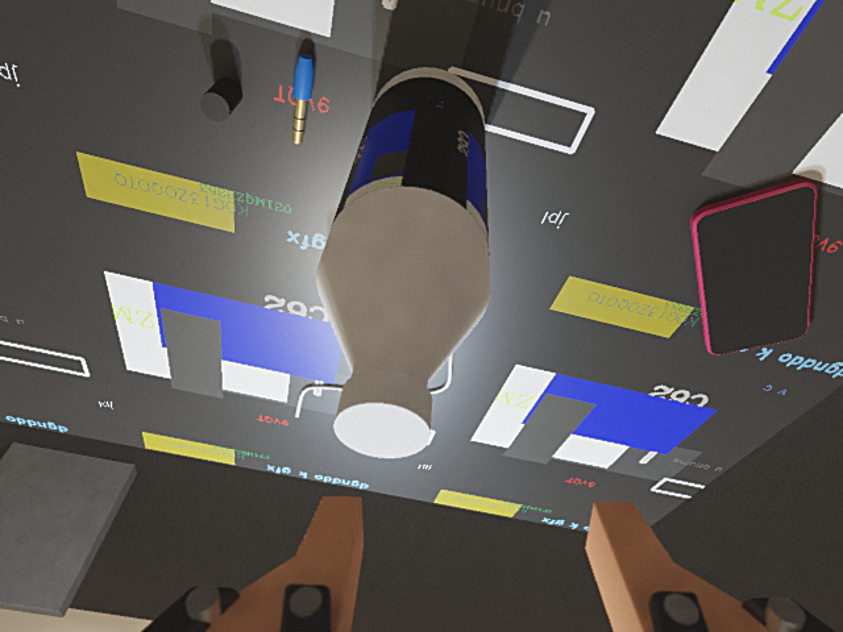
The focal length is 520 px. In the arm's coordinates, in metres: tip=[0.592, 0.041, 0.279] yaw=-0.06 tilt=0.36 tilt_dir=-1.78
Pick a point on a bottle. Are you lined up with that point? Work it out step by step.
Bottle: pixel (407, 257)
Where the gripper would land: (474, 61)
Gap right in the image ≈ -0.022 m
Gap up in the image ≈ -0.010 m
Image right, in the arm's axes = (cos(yaw), sin(yaw)) = (cos(-0.06), sin(-0.06)) = (0.998, -0.060)
Image up, in the arm's axes = (-sin(yaw), cos(yaw)) = (0.060, 0.998)
Move = gap right × image right + gap up × image up = -0.022 × (0.998, -0.060) + (-0.010) × (0.060, 0.998) = (-0.023, -0.009) m
Goal = tip + move = (0.592, 0.041) + (-0.023, -0.009) = (0.569, 0.032) m
Distance to move = √((-0.023)² + (-0.009)²) = 0.025 m
Lined up (within 0.02 m)? 0.025 ≥ 0.02, so no
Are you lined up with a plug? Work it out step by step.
Plug: pixel (302, 94)
Where the gripper would land: (474, 61)
Gap right in the image ≈ -0.097 m
Gap up in the image ≈ -0.016 m
Image right, in the arm's axes = (cos(yaw), sin(yaw)) = (cos(-0.06), sin(-0.06)) = (0.998, -0.060)
Image up, in the arm's axes = (-sin(yaw), cos(yaw)) = (0.060, 0.998)
Move = gap right × image right + gap up × image up = -0.097 × (0.998, -0.060) + (-0.016) × (0.060, 0.998) = (-0.098, -0.010) m
Goal = tip + move = (0.592, 0.041) + (-0.098, -0.010) = (0.494, 0.031) m
Distance to move = √((-0.098)² + (-0.010)²) = 0.099 m
Lined up (within 0.02 m)? 0.099 ≥ 0.02, so no
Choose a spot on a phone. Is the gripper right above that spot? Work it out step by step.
Phone: pixel (756, 266)
Where the gripper would land: (474, 61)
Gap right in the image ≈ 0.205 m
Gap up in the image ≈ -0.128 m
Image right, in the arm's axes = (cos(yaw), sin(yaw)) = (cos(-0.06), sin(-0.06)) = (0.998, -0.060)
Image up, in the arm's axes = (-sin(yaw), cos(yaw)) = (0.060, 0.998)
Move = gap right × image right + gap up × image up = 0.205 × (0.998, -0.060) + (-0.128) × (0.060, 0.998) = (0.197, -0.140) m
Goal = tip + move = (0.592, 0.041) + (0.197, -0.140) = (0.789, -0.099) m
Distance to move = √(0.197² + (-0.140)²) = 0.242 m
Lined up (within 0.02 m)? 0.242 ≥ 0.02, so no
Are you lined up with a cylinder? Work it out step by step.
Cylinder: pixel (221, 99)
Where the gripper would land: (474, 61)
Gap right in the image ≈ -0.139 m
Gap up in the image ≈ -0.015 m
Image right, in the arm's axes = (cos(yaw), sin(yaw)) = (cos(-0.06), sin(-0.06)) = (0.998, -0.060)
Image up, in the arm's axes = (-sin(yaw), cos(yaw)) = (0.060, 0.998)
Move = gap right × image right + gap up × image up = -0.139 × (0.998, -0.060) + (-0.015) × (0.060, 0.998) = (-0.140, -0.007) m
Goal = tip + move = (0.592, 0.041) + (-0.140, -0.007) = (0.452, 0.034) m
Distance to move = √((-0.140)² + (-0.007)²) = 0.140 m
Lined up (within 0.02 m)? 0.140 ≥ 0.02, so no
